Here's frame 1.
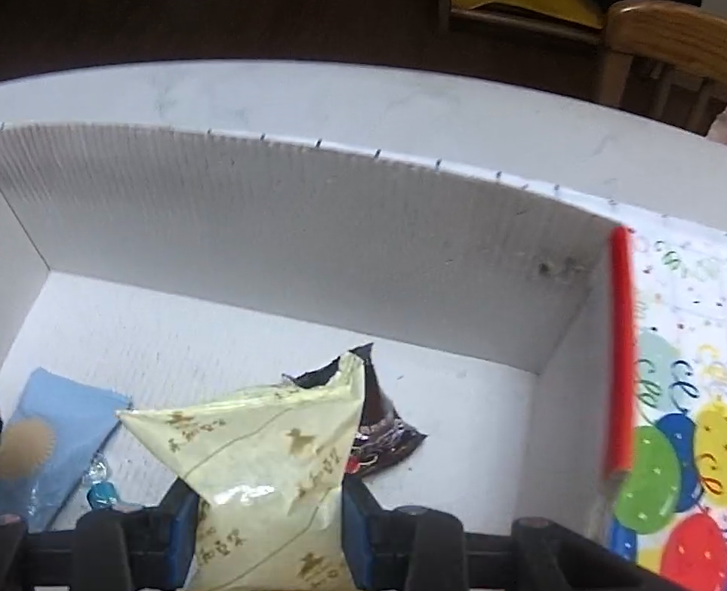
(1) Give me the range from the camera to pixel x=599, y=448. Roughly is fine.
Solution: ~15 cm
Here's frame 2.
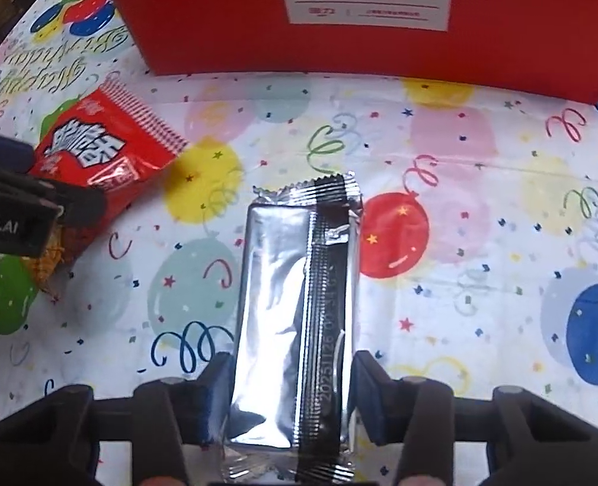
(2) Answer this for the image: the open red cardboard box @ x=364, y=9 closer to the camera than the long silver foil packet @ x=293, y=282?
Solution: no
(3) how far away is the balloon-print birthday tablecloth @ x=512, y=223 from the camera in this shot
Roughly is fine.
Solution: ~19 cm
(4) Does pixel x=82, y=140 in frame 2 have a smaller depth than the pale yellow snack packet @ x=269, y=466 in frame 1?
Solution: no
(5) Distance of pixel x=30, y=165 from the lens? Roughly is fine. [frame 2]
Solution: ~21 cm
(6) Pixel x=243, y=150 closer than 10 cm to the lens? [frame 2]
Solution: no
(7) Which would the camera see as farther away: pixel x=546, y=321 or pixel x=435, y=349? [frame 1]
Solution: pixel x=435, y=349
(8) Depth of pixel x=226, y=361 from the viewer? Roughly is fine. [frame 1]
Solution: ~26 cm
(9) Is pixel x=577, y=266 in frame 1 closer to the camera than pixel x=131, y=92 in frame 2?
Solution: yes
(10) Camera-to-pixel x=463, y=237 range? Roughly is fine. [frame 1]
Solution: ~21 cm
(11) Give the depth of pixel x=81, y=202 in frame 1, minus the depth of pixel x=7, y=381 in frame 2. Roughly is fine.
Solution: 5 cm
